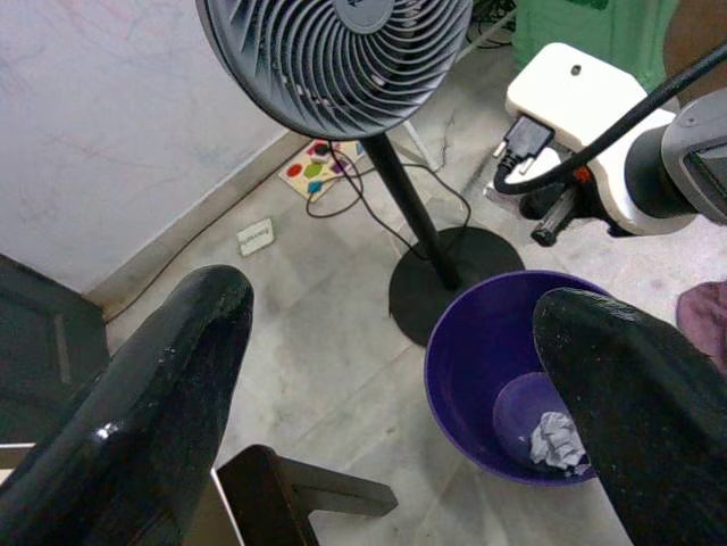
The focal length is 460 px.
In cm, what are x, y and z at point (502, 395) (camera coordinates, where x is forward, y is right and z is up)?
(81.3, 23.8, -21.2)

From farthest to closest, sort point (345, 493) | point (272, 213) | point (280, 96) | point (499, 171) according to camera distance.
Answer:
point (272, 213)
point (345, 493)
point (280, 96)
point (499, 171)

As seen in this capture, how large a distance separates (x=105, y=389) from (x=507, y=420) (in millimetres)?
816

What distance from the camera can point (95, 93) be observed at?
40.41 inches

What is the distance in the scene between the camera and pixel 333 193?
1216mm

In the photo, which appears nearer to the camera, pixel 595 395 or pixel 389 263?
pixel 595 395

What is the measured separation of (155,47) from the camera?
1032 millimetres

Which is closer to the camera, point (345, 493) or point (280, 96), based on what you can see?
point (280, 96)

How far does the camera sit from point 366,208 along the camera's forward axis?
114.7 cm

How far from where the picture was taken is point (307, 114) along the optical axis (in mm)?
426

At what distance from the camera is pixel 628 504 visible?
0.242 feet

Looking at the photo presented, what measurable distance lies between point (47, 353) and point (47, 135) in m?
0.483

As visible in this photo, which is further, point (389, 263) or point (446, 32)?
point (389, 263)

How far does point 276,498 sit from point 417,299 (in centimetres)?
54.9

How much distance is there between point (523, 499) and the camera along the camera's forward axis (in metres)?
0.750

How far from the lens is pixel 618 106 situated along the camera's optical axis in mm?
227

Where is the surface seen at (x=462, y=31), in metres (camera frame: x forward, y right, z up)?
(0.454, 0.095, 0.239)

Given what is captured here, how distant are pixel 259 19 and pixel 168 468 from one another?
1.273 feet

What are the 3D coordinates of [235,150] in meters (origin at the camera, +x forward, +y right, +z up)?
(1.268, -0.358, 0.338)

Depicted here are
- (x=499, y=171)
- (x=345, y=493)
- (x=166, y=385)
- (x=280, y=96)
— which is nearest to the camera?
(x=166, y=385)

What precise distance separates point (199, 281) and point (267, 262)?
3.671ft

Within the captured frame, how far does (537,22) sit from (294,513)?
1.000 m

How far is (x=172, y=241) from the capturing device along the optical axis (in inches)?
51.23
